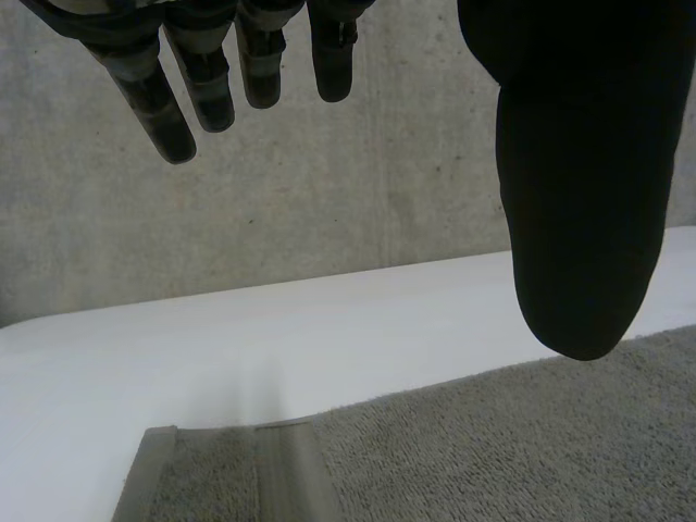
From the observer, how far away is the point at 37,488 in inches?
12.21

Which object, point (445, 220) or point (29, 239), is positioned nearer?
point (29, 239)

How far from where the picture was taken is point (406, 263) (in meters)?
0.691

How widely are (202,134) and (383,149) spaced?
25.8cm

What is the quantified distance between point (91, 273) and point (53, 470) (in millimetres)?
315

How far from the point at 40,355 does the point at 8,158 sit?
0.250 m

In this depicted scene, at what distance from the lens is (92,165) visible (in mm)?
550

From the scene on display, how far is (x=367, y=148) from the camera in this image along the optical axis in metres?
0.637

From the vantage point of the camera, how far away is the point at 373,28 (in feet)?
1.972

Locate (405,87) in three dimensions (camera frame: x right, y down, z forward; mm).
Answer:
(83, -263, 631)

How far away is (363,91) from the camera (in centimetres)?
61.7

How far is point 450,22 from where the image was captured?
626 millimetres

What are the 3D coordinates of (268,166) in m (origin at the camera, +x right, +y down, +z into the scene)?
(-0.115, -0.139, 0.606)

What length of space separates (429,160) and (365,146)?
0.105 metres

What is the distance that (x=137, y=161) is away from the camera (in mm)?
562

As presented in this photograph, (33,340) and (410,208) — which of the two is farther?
(410,208)

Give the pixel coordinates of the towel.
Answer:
[489,446]
